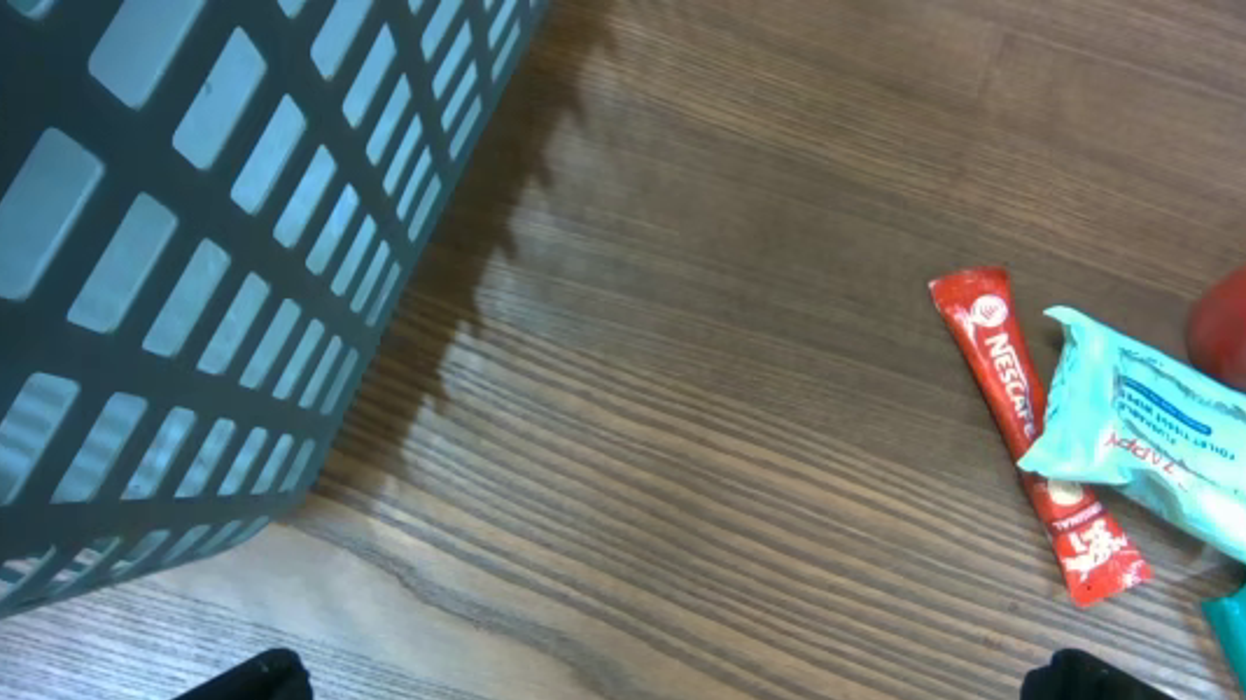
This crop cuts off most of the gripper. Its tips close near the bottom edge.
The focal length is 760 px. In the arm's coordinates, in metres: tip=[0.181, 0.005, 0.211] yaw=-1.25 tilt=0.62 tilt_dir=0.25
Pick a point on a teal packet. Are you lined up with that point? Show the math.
Teal packet: pixel (1153, 432)
Where the gripper would land if lowered vertically: (651, 588)
Offset right in the picture: about 0.200 m
Offset up in the picture: about 0.064 m
Picture right, in the arm's axes = (cos(yaw), sin(yaw)) = (cos(-1.25), sin(-1.25)) = (0.315, -0.949)
Picture up, in the arm's axes = (-sin(yaw), cos(yaw)) = (0.949, 0.315)
Move = offset right * picture right + offset up * picture up = 0.200 * (0.315, -0.949) + 0.064 * (0.949, 0.315) = (0.124, -0.170) m
New position = tip + move = (0.181, 0.005) + (0.124, -0.170) = (0.305, -0.165) m
Length of the move = sqrt(0.124^2 + (-0.170)^2) = 0.210 m
Lined up (within 0.02 m)? 0.210 >= 0.02, so no
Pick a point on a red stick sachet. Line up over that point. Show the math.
Red stick sachet: pixel (1102, 561)
Where the gripper would land if lowered vertically: (651, 588)
Offset right in the picture: about 0.189 m
Offset up in the picture: about 0.012 m
Picture right, in the arm's axes = (cos(yaw), sin(yaw)) = (cos(-1.25), sin(-1.25)) = (0.315, -0.949)
Picture up, in the arm's axes = (-sin(yaw), cos(yaw)) = (0.949, 0.315)
Move = offset right * picture right + offset up * picture up = 0.189 * (0.315, -0.949) + 0.012 * (0.949, 0.315) = (0.071, -0.176) m
New position = tip + move = (0.181, 0.005) + (0.071, -0.176) = (0.252, -0.171) m
Length of the move = sqrt(0.071^2 + (-0.176)^2) = 0.190 m
Lined up already (within 0.02 m)? 0.190 >= 0.02, so no
